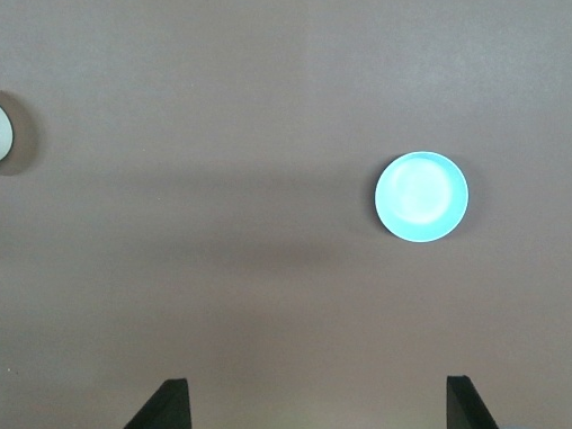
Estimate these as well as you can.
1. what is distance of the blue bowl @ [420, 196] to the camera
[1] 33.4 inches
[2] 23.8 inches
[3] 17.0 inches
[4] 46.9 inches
[2] 23.8 inches
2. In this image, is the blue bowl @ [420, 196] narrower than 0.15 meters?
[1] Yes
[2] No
[1] Yes
